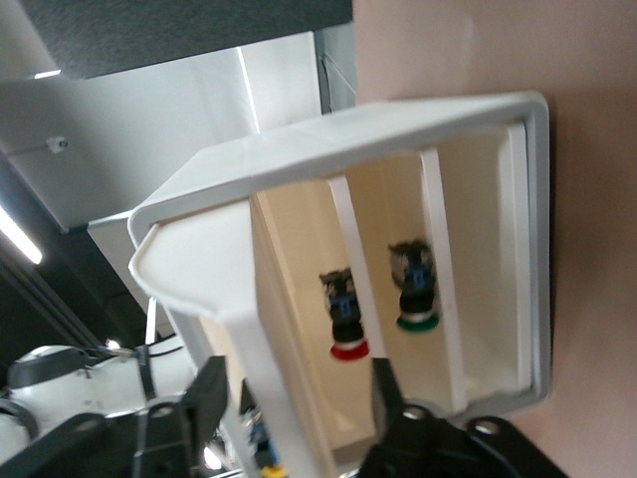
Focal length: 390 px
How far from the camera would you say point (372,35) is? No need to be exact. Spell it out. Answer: Fifty-six centimetres
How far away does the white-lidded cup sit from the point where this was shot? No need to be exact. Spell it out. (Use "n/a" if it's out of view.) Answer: n/a
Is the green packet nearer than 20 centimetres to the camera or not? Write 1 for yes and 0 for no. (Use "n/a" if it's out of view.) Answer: n/a
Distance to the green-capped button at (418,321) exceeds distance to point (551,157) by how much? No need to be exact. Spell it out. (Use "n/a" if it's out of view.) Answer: Six centimetres
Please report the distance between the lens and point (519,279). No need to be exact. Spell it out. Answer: Thirty-two centimetres
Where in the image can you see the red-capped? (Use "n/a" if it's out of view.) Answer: (348,349)
